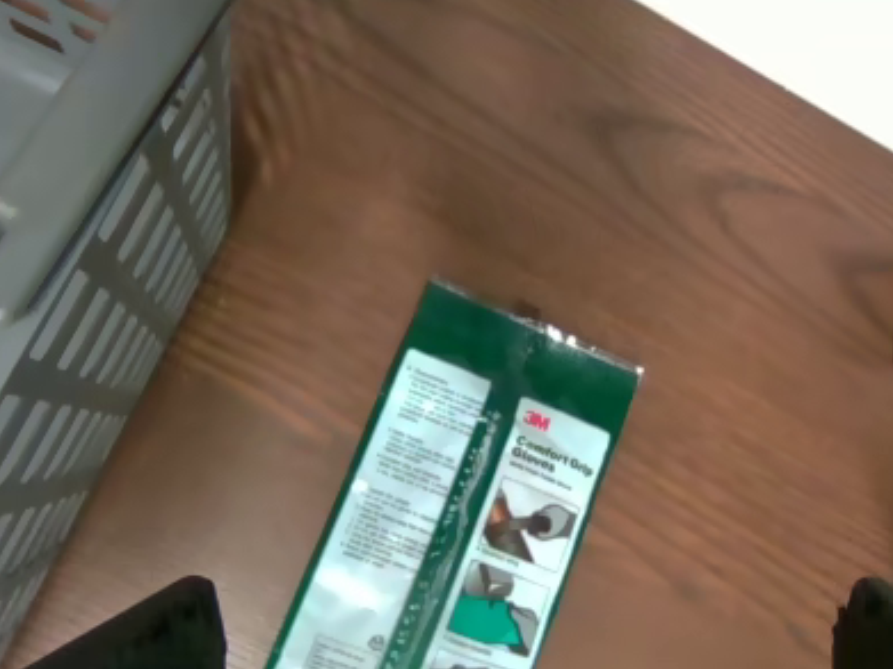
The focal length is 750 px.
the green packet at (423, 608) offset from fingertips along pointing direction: 23 centimeters
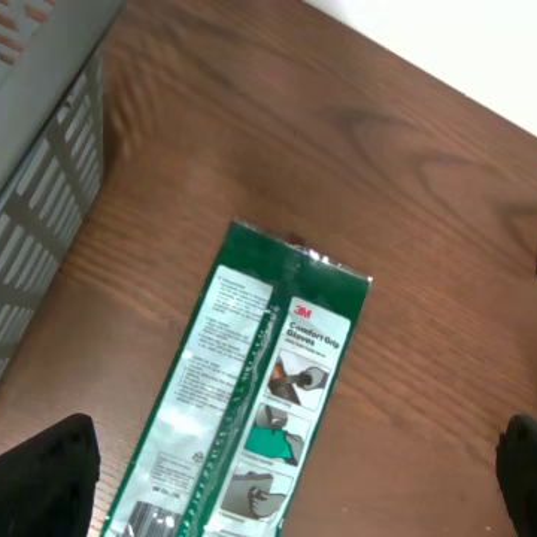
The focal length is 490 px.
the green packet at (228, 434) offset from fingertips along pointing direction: 23 centimeters
